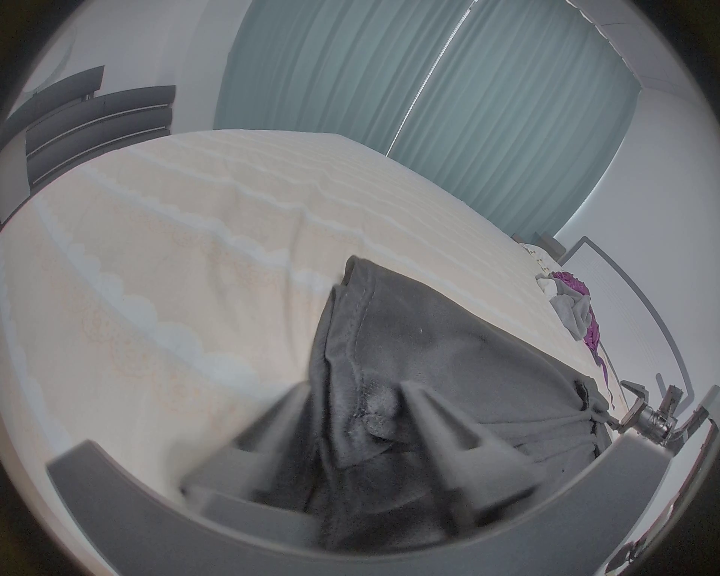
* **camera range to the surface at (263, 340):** 8.6 centimetres.
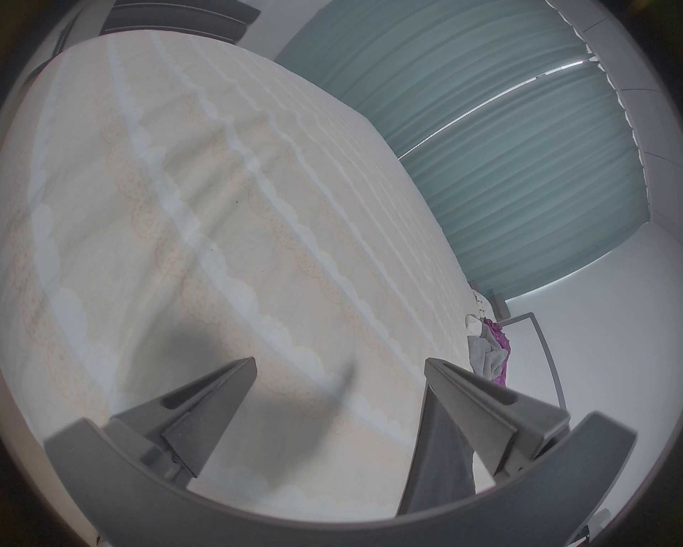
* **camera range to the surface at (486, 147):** 98.1 centimetres.
